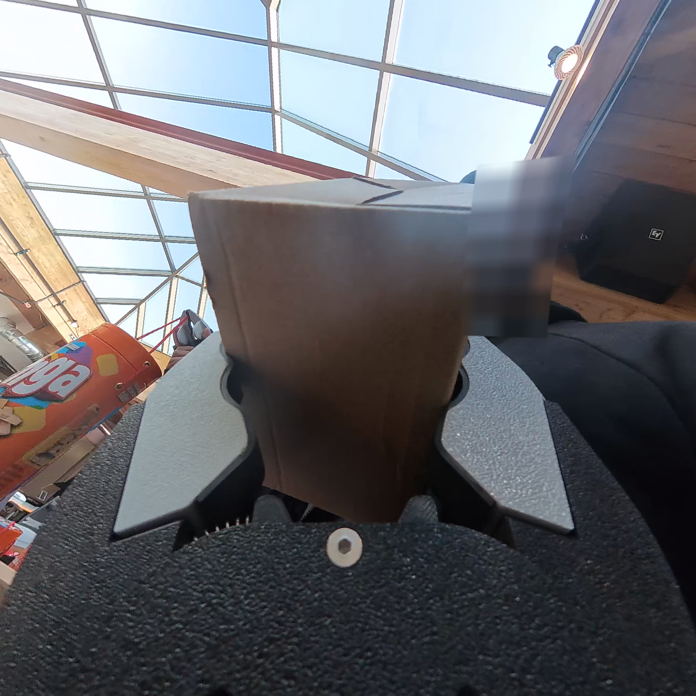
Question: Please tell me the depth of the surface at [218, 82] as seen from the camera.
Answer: 4.51 m

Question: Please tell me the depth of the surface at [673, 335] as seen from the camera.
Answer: 0.24 m

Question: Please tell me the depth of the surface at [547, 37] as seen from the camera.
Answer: 2.03 m

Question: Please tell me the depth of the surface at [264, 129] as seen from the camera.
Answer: 4.94 m

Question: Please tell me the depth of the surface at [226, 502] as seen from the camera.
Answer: 0.07 m

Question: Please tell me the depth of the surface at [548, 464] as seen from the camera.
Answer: 0.07 m

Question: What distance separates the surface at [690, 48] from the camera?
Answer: 1.29 m

